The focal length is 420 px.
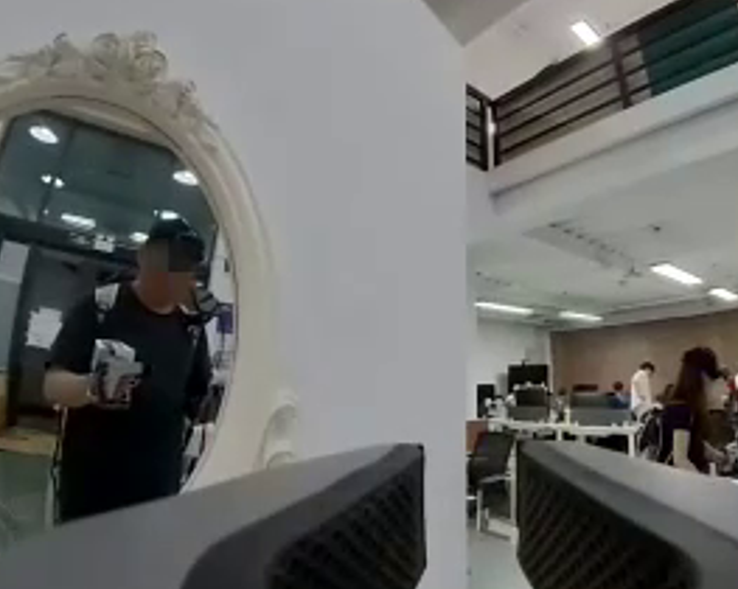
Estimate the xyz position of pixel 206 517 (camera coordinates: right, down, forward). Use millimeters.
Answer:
(-33, 44, 81)

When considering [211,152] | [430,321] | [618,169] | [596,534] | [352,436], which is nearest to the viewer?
[596,534]

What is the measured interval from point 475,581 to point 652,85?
3.596 m

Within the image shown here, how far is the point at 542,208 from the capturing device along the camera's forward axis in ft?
9.664

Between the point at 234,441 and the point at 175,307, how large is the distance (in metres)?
0.193

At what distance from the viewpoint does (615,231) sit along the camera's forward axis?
3786 millimetres

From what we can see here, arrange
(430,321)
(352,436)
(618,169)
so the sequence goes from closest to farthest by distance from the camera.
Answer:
(352,436) < (430,321) < (618,169)

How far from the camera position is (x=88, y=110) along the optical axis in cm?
50.5

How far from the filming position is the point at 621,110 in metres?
2.257

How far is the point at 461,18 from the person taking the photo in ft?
14.155

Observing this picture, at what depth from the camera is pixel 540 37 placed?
4470 mm

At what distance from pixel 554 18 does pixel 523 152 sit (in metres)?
2.543

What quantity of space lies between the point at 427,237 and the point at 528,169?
2.522 meters

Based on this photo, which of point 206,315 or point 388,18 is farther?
point 388,18

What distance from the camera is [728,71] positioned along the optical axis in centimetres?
163.3

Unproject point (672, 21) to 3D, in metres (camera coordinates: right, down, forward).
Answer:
(2.099, -1.941, 2.096)

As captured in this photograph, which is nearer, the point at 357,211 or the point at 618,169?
the point at 357,211

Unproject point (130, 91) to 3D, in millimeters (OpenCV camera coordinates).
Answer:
(-329, -256, 508)

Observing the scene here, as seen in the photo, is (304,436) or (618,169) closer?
(304,436)

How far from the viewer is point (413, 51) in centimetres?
87.9

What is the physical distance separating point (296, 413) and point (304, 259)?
22.6 cm

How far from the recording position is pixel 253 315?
1.965ft

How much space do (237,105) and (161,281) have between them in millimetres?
280
